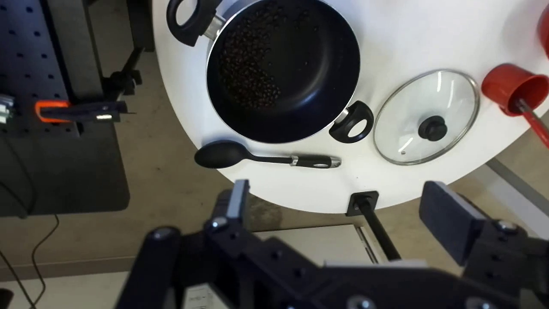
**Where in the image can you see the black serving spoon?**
(275, 159)

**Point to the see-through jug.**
I don't see any see-through jug in this image.

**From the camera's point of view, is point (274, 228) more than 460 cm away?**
no

